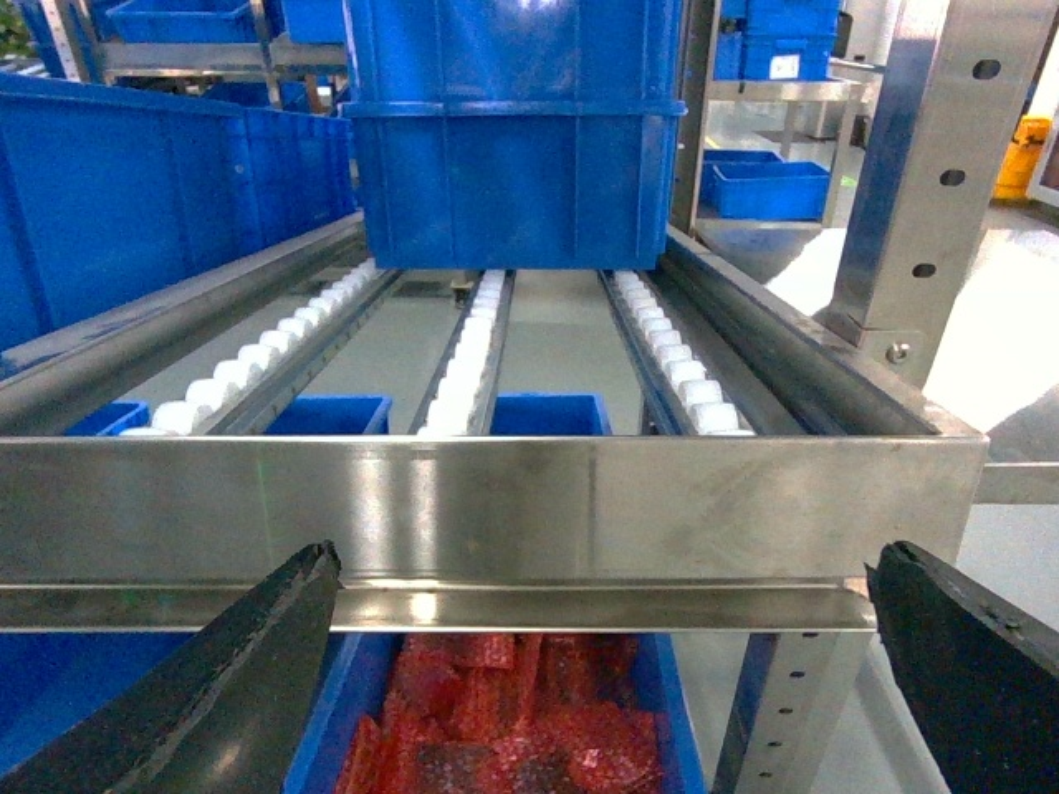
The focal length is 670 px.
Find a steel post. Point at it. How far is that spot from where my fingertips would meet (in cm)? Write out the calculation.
Where the fingertips would meet: pixel (600, 561), depth ≈ 10.1 cm
Steel post: pixel (925, 182), depth ≈ 33.4 cm
Ahead = object depth − fingertip depth = 33.4 − 10.1 = 23.3 cm
Right of the fingertips ≈ 18.5 cm
Down from the fingertips ≈ -13.9 cm
Total distance = √(ahead² + right² + down²) = √(23.3² + 18.5² + (-13.9)²) = 32.8 cm
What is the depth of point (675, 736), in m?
0.598
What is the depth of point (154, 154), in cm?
56.7
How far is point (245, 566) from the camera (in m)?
0.292
